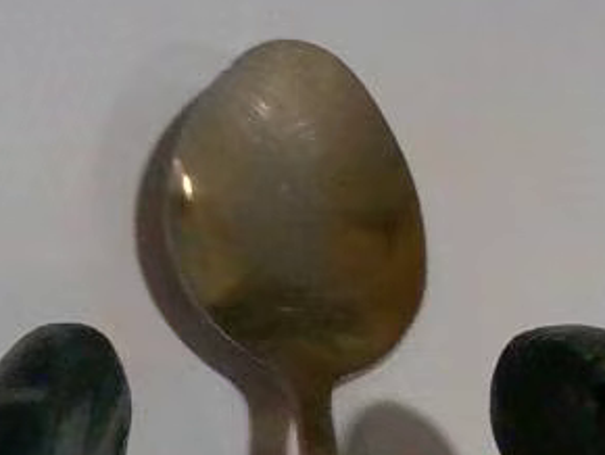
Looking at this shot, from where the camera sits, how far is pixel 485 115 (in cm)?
15.9

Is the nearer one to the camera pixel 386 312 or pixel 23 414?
pixel 23 414

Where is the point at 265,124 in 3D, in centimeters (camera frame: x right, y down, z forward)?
(-0.6, -1.5, 12.5)

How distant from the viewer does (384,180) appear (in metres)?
0.13

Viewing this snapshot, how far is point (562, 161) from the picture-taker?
158 millimetres

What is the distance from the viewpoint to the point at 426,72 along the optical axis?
16.0 centimetres

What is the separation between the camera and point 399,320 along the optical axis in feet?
0.40

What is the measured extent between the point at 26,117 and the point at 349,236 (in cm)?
5.4

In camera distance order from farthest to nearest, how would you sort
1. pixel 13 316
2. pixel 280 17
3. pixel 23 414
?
pixel 280 17, pixel 13 316, pixel 23 414

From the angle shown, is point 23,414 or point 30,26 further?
point 30,26

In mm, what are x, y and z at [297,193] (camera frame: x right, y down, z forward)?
(-1, -5, 121)

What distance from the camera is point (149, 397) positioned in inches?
4.53

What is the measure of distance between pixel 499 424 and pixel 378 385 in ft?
0.09

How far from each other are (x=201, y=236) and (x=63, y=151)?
0.099 feet

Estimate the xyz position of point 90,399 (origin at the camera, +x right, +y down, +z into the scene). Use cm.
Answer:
(-2.1, 1.7, 8.3)

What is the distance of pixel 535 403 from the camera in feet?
0.30

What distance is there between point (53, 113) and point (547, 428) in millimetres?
87

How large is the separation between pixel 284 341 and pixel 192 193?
0.03 meters

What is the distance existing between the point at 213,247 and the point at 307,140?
22 mm

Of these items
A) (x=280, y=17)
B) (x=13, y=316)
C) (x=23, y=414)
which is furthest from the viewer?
(x=280, y=17)

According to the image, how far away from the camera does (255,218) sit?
0.12 m

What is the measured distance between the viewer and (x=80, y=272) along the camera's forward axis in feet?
0.40

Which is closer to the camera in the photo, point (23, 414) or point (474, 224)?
point (23, 414)
